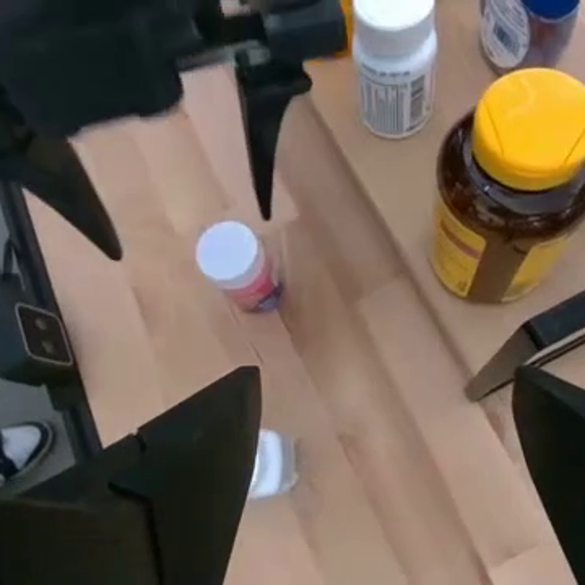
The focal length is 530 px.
Query: From the camera's view, which way, left or right, would the gripper need to slide to meet the blue-capped bottle @ (527, 25)?
Result: right
Query: Suppose the yellow cap @ (537, 116) and the blue-capped bottle @ (527, 25) traded spots. Would the yellow cap @ (537, 116) then be nearer the camera than the blue-capped bottle @ (527, 25)?
Result: no
Query: Using a camera frame where z increases straight out from the lens, is the z value of the blue-capped bottle @ (527, 25) smaller than that of the yellow cap @ (537, 116)?
Result: no
Query: Moving the blue-capped bottle @ (527, 25) the greatest distance sideways to touch a side border, which border, left or right, would it touch?
Result: left
